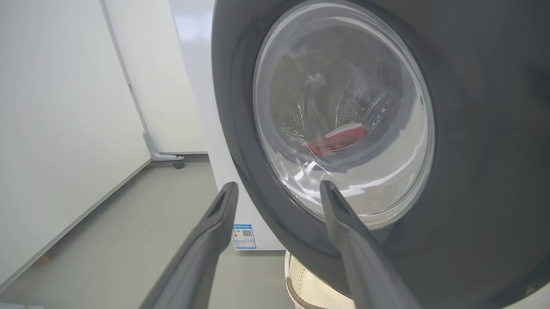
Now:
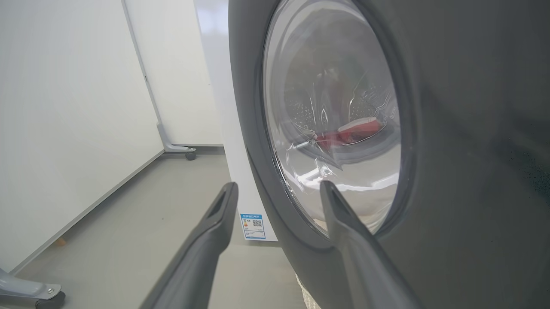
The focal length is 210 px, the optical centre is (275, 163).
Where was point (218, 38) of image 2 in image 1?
[199, 46]
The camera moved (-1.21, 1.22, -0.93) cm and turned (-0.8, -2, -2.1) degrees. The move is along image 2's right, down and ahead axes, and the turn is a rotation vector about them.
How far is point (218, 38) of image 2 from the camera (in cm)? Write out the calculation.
In image 1: (199, 46)
Lens distortion: small
With the camera's turn undone = (199, 46) rotated by (0.8, 2, 2.1) degrees = (211, 41)
Disparity in x = 211 - 218 = -7 px, too small to triangulate
Estimated depth ~ 38.8 cm
